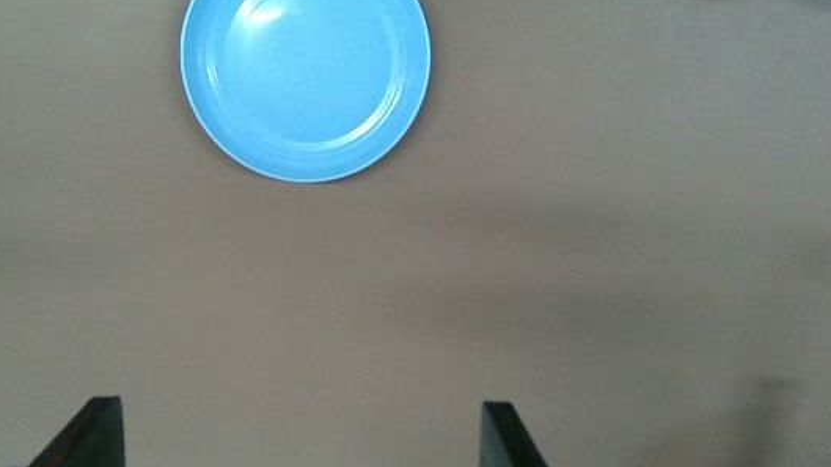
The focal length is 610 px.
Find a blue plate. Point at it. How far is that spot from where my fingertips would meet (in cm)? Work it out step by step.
Where the fingertips would meet: pixel (308, 415), depth ≈ 16.4 cm
Blue plate: pixel (307, 46), depth ≈ 49.7 cm
Ahead = object depth − fingertip depth = 49.7 − 16.4 = 33.3 cm
Right of the fingertips ≈ -2.3 cm
Down from the fingertips ≈ -18.1 cm
Distance = √(ahead² + right² + down²) = √(33.3² + (-2.3)² + (-18.1)²) = 38.0 cm
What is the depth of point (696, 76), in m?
0.508
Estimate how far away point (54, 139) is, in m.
0.519
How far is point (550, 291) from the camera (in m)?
0.546
